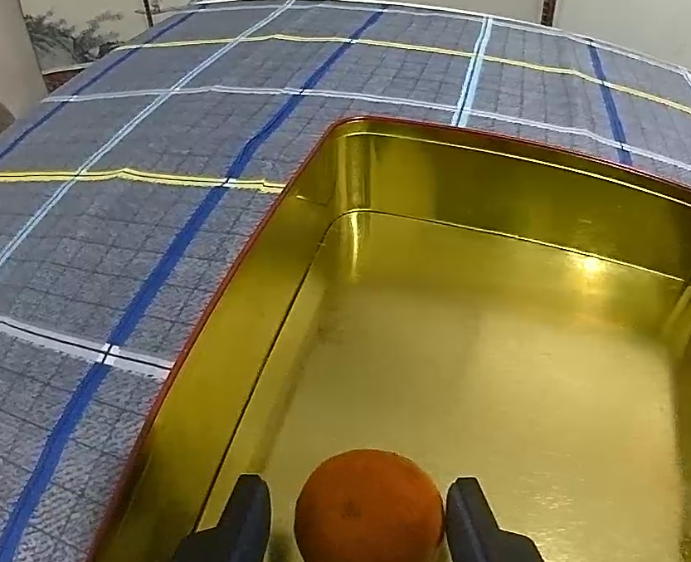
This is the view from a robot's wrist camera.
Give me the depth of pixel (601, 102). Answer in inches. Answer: 12.7 in.
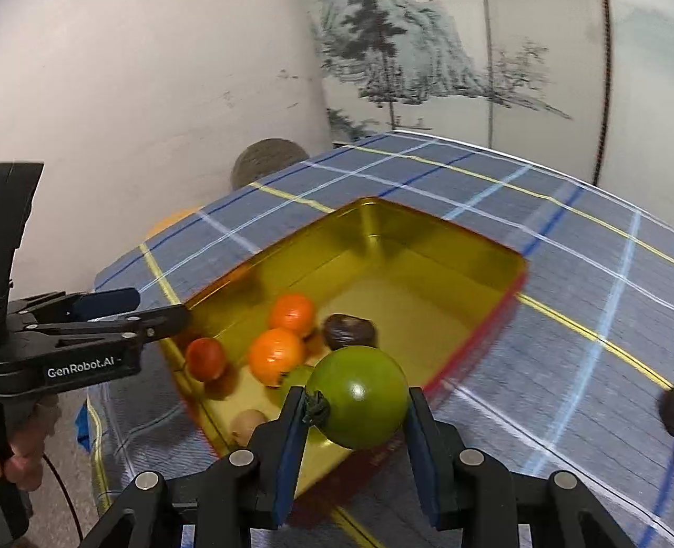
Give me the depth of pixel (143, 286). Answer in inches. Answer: 14.2 in.
